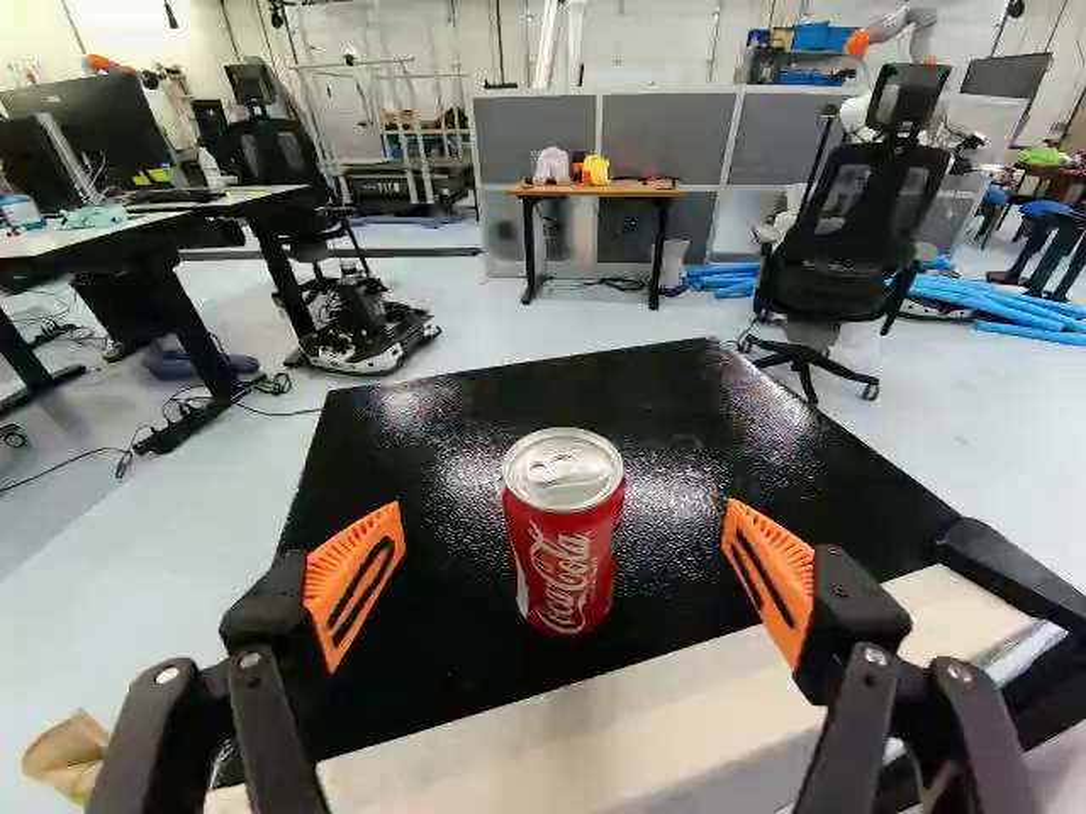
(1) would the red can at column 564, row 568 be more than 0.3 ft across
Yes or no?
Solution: No.
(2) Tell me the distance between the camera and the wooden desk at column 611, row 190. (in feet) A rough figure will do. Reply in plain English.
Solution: I'd estimate 7 ft.
